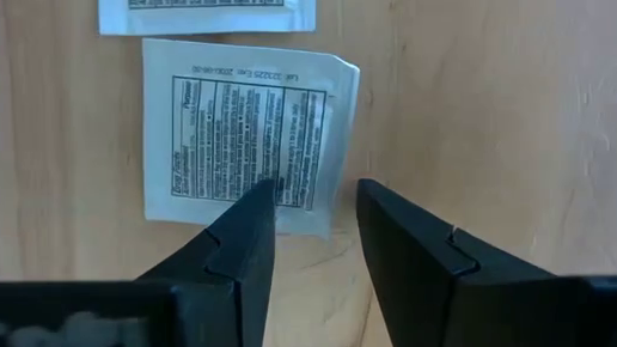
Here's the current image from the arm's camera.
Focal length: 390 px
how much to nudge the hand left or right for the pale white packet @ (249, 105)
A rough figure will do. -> 0.02 m to the left.
